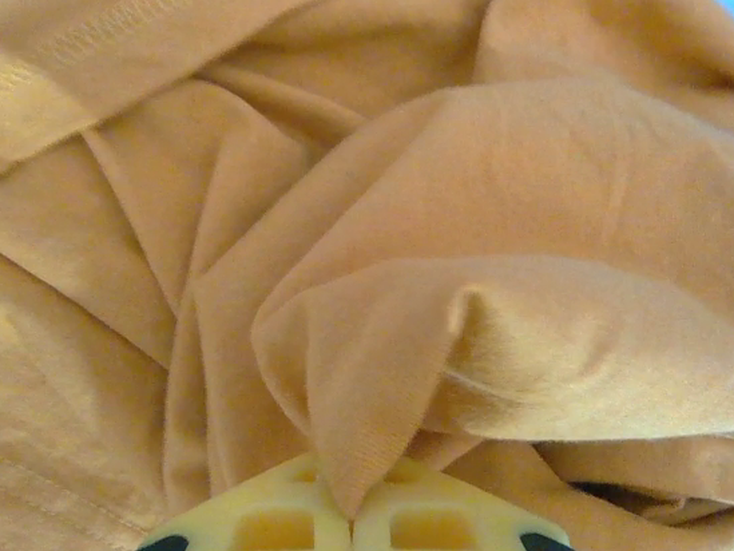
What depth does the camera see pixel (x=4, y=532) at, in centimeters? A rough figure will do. About 13 centimeters.
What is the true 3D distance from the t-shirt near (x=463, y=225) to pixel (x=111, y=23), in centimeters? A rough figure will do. About 9 centimeters.
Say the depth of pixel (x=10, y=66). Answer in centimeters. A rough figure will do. About 11 centimeters.
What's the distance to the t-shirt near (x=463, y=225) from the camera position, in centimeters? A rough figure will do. About 12 centimeters.
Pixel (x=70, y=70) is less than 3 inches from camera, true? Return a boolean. False
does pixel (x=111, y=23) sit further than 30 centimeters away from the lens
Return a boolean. False
